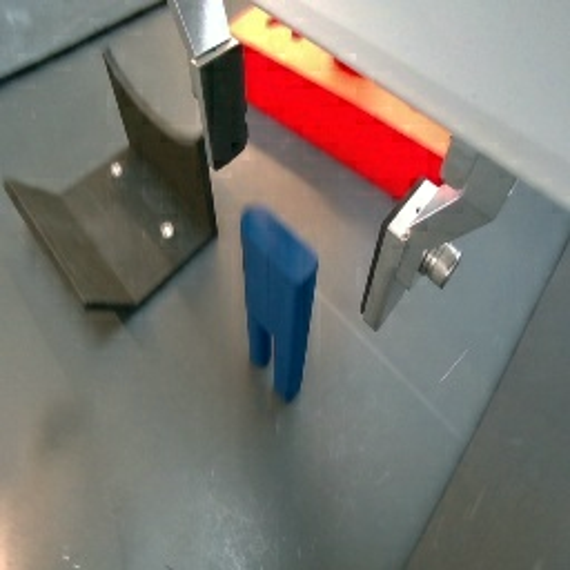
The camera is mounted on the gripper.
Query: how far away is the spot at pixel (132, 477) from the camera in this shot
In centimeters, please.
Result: 20.4 cm.
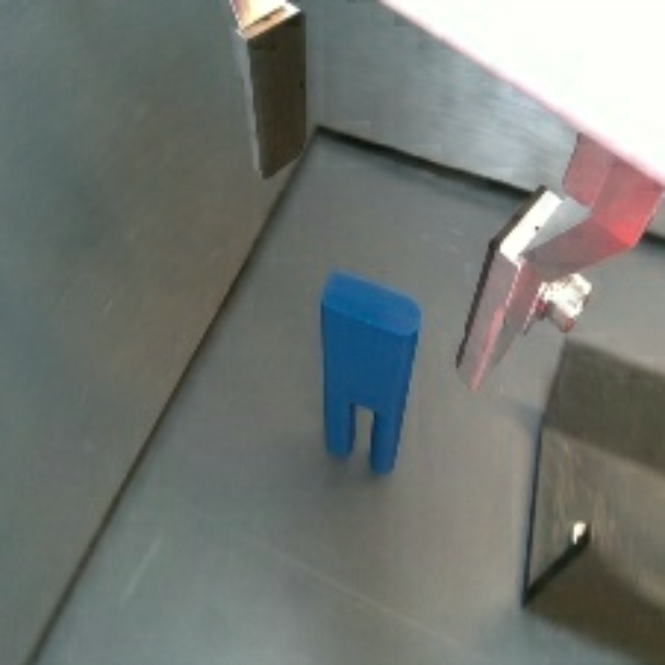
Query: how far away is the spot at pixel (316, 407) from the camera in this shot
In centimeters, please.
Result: 27.6 cm.
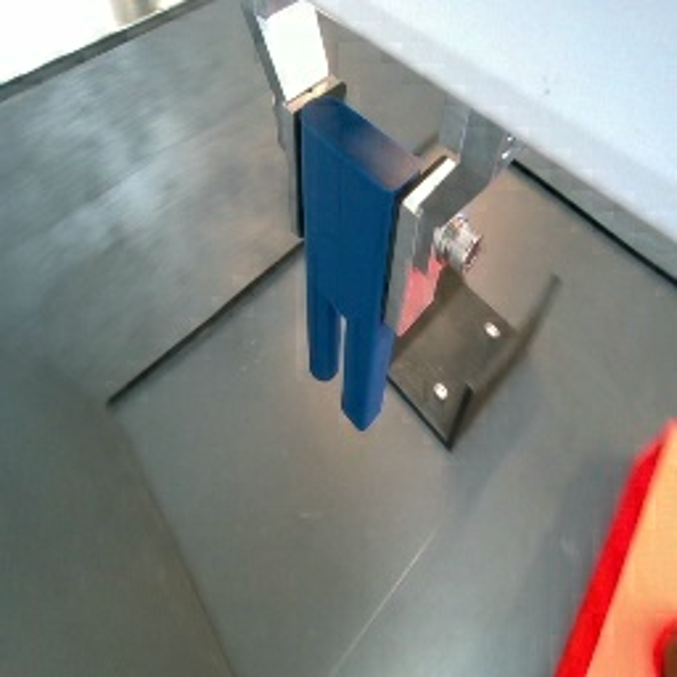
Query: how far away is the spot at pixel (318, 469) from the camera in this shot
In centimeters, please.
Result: 34.6 cm.
